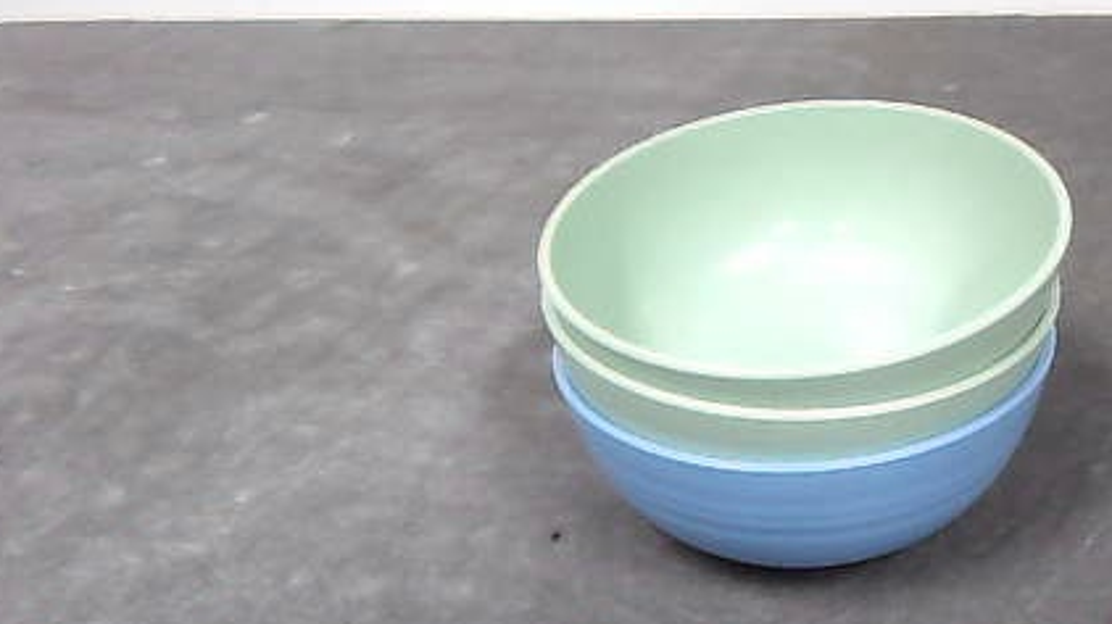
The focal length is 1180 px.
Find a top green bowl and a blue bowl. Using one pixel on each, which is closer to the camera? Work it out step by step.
Top green bowl: pixel (794, 254), depth ≈ 36.2 cm
Blue bowl: pixel (828, 512), depth ≈ 28.2 cm
Compare the depths: 28.2 < 36.2
Closer: blue bowl
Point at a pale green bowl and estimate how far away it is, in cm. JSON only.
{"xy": [689, 425], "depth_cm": 27.3}
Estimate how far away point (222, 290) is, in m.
0.51
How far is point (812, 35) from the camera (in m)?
0.72
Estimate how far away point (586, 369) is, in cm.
28.4
